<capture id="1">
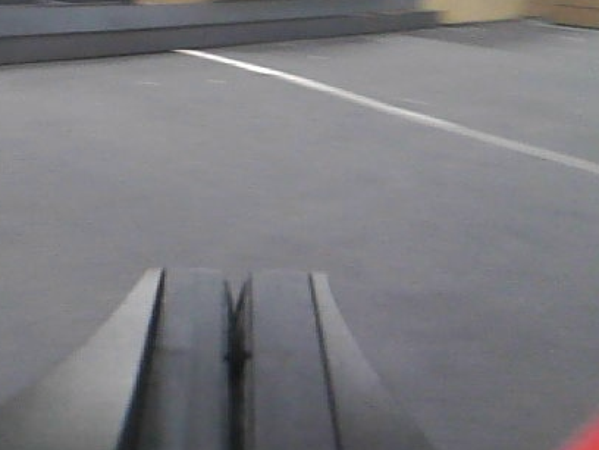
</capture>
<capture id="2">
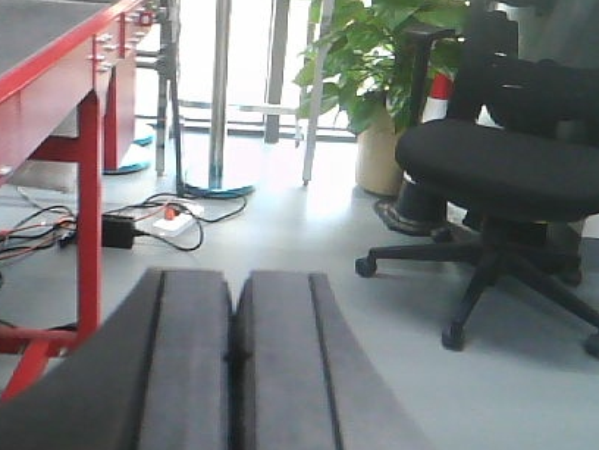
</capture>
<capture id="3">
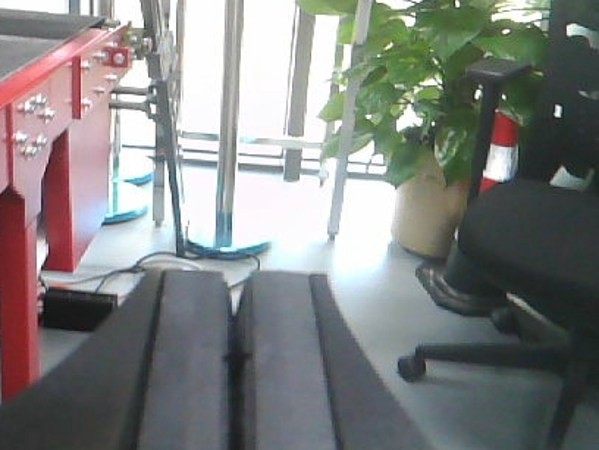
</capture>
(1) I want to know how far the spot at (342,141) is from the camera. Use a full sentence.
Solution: The camera sees the spot at (342,141) at a depth of 2144 mm.
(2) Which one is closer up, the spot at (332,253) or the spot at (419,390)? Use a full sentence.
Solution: In the depth comparison of the spot at (332,253) and the spot at (419,390), the closer one is the spot at (419,390).
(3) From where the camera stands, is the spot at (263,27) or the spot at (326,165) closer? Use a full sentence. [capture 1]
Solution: Between the spot at (326,165) and the spot at (263,27), the nearer to the camera turns out to be the spot at (326,165).
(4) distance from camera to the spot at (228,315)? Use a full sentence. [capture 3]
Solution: Relative to the camera, the spot at (228,315) sits at a depth of 101 mm.
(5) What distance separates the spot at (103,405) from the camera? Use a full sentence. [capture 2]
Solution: The spot at (103,405) has a depth from the camera of 81 mm.
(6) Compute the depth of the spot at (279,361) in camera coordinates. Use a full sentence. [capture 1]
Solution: The spot at (279,361) sits 101 mm from the camera.
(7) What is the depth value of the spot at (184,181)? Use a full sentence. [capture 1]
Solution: In camera coordinates, the spot at (184,181) has a depth of 629 mm.
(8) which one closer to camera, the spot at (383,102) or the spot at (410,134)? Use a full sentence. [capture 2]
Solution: In the depth comparison of the spot at (383,102) and the spot at (410,134), the closer one is the spot at (410,134).
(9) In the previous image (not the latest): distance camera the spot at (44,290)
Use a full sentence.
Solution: In camera coordinates, the spot at (44,290) has a depth of 1871 mm.
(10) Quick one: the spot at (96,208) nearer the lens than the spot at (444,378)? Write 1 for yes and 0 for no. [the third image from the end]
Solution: 0
